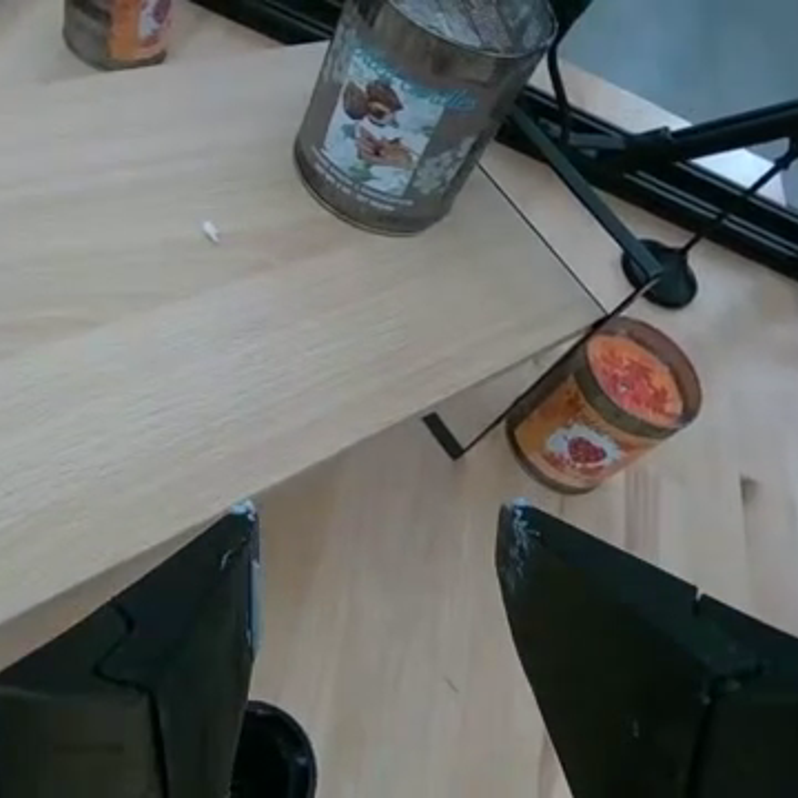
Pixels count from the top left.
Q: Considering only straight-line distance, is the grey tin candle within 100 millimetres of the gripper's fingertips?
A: No.
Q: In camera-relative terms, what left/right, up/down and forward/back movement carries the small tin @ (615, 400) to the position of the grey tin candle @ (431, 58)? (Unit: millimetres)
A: left by 126, up by 115, back by 147
